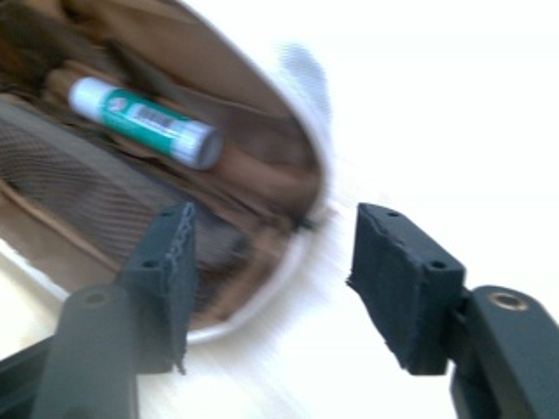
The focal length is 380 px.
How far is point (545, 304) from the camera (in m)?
0.173
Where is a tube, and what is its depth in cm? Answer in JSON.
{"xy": [138, 121], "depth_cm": 20.8}
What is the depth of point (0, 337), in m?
0.176
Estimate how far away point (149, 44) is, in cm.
16.2
